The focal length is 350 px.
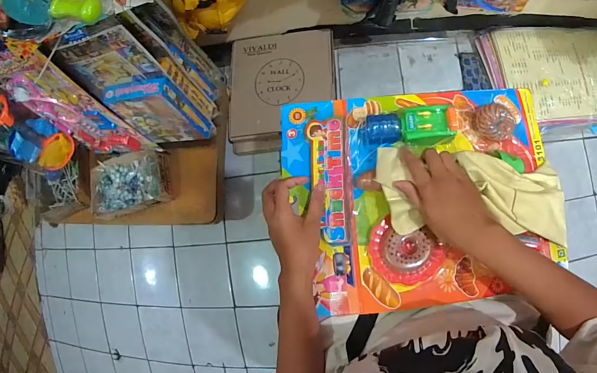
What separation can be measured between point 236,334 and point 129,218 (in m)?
0.466

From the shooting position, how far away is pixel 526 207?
370mm

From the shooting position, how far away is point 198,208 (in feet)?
3.143

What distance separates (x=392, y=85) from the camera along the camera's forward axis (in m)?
1.032

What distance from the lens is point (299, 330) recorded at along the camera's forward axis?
40.2cm

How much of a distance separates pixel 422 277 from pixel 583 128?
91.4 centimetres

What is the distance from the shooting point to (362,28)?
1.012 meters

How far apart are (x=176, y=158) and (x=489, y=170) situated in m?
0.812

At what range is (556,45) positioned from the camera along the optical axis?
856mm

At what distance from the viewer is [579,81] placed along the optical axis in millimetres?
828

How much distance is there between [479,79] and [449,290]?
0.832 metres

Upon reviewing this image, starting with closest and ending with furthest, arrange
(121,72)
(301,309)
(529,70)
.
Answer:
(301,309) < (121,72) < (529,70)

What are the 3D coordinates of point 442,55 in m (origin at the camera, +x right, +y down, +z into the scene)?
(0.448, -0.428, 1.008)

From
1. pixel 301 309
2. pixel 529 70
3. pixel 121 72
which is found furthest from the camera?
pixel 529 70

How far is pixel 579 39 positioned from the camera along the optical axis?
83.1cm

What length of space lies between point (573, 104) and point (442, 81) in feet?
1.466

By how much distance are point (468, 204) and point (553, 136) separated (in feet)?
2.650

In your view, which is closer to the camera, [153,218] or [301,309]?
[301,309]

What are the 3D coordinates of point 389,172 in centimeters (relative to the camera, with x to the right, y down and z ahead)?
(11.4, -1.7, 42.8)

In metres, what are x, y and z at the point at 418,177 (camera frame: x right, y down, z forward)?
(0.139, -0.010, 0.392)

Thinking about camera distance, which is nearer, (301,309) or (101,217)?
(301,309)

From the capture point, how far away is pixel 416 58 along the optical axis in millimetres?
1032

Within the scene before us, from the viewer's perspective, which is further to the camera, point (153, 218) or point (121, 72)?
point (153, 218)
